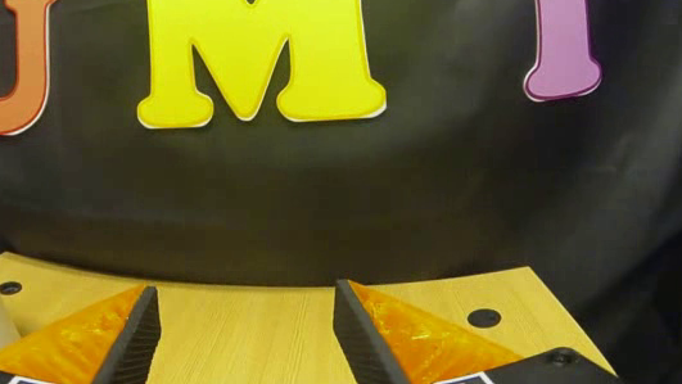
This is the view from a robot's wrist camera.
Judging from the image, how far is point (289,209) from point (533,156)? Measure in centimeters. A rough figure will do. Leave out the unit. 42
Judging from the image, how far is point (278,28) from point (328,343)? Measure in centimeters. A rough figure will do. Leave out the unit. 55
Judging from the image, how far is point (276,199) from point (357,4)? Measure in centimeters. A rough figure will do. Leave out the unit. 35
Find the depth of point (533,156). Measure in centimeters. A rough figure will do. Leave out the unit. 64
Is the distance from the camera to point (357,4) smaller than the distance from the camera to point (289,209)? yep
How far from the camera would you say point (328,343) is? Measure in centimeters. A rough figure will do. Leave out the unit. 62
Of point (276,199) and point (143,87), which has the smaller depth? point (143,87)
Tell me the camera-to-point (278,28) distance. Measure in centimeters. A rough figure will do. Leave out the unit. 53
